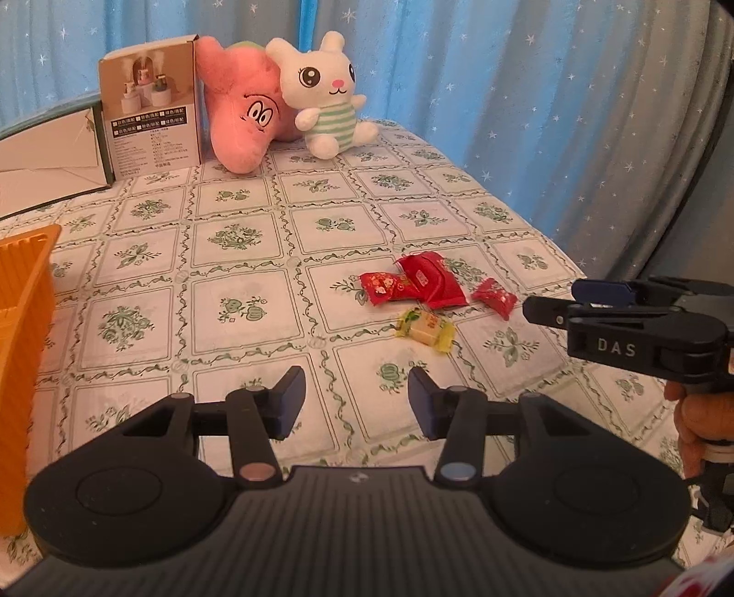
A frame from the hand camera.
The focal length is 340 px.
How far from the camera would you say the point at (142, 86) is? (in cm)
31.4 cm
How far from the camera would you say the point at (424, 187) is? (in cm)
42.8 cm
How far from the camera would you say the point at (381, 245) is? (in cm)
32.8 cm
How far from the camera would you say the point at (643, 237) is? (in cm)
85.6 cm
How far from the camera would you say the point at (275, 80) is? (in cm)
39.8 cm
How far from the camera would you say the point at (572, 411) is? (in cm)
7.5 cm
